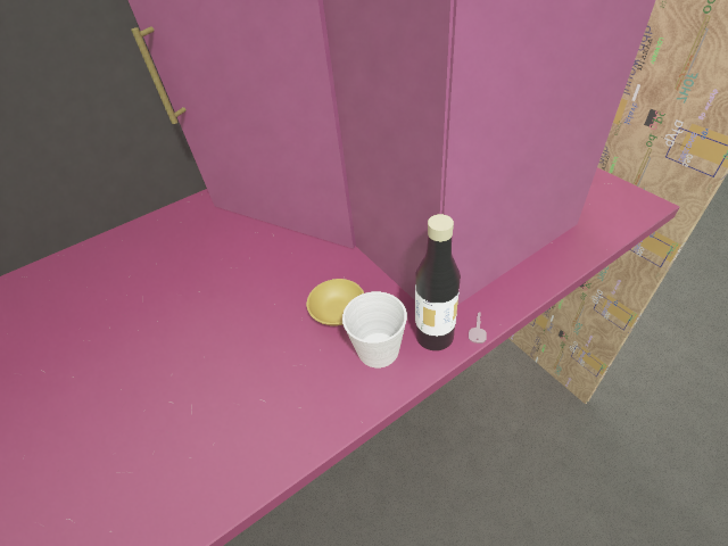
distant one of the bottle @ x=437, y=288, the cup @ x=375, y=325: The cup.
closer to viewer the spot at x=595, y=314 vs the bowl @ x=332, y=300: The bowl @ x=332, y=300.
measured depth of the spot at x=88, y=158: 84.5 cm.
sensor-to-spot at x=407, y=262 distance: 69.5 cm.
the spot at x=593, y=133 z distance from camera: 66.7 cm.
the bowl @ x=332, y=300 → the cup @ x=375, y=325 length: 10.3 cm.
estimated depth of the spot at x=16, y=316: 79.5 cm.
